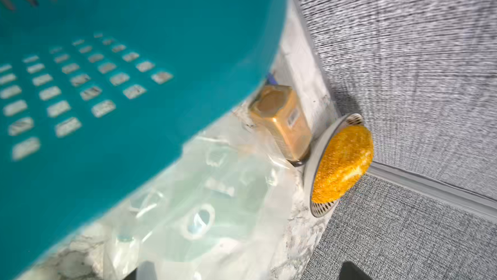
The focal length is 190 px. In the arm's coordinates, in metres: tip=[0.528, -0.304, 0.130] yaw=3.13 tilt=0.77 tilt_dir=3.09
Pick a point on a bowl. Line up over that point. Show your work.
Bowl: at (323, 209)
Spot straight below the gripper: (154, 177)
Gap right in the picture ≈ 0.302 m
Gap up in the picture ≈ -0.190 m
Picture right, in the arm's axes = (cos(yaw), sin(yaw)) = (cos(3.13), sin(3.13)) = (-1.000, 0.012)
Picture up, in the arm's axes = (-sin(yaw), cos(yaw)) = (-0.012, -1.000)
Move = gap right × picture right + gap up × picture up = 0.302 × (-1.000, 0.012) + (-0.190) × (-0.012, -1.000) = (-0.300, 0.194) m
Goal = tip + move = (0.528, -0.304) + (-0.300, 0.194) = (0.228, -0.110) m
Length of the move = √((-0.300)² + 0.194²) = 0.357 m
Already lined up (within 0.02 m)? 0.357 ≥ 0.02, so no
